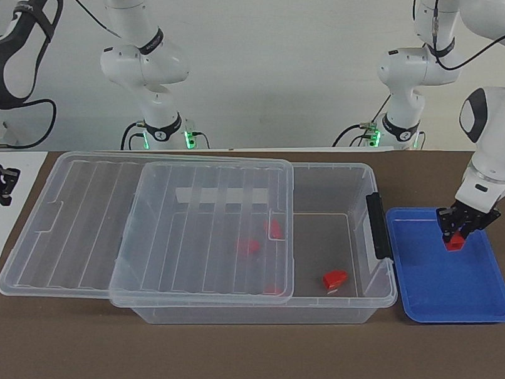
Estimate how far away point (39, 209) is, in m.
0.860
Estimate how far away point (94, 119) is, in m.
1.860
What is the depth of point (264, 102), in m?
1.836
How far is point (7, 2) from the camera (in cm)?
142.9
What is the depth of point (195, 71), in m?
1.689
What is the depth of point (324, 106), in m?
1.864
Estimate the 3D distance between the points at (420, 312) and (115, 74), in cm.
104.8
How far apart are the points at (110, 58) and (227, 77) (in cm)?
70.3
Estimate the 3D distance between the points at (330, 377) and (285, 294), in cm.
23.2
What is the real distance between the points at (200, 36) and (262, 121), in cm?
49.8
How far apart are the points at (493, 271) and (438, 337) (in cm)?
24.1
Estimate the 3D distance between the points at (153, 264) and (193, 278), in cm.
9.5
